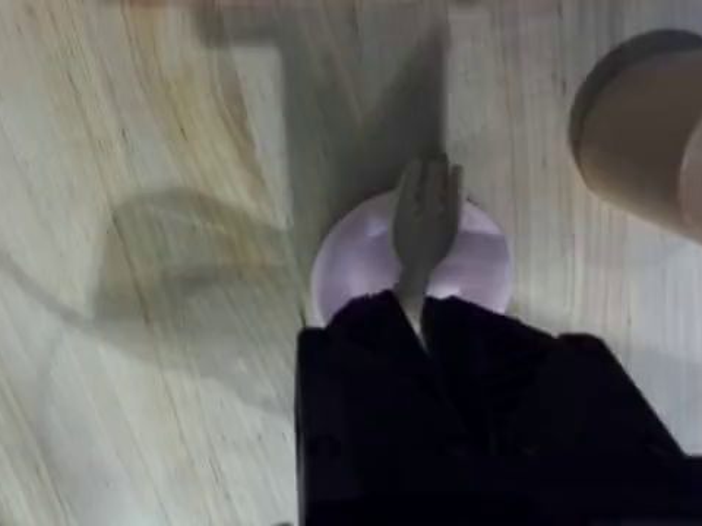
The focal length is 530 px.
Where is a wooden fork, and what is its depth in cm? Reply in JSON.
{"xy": [424, 219], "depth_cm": 19.6}
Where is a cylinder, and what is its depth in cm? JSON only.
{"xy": [673, 139], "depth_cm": 15.1}
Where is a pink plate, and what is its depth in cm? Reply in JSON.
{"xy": [486, 263], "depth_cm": 21.0}
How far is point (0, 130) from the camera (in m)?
0.20
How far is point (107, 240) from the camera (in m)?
0.22
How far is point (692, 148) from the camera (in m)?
0.15
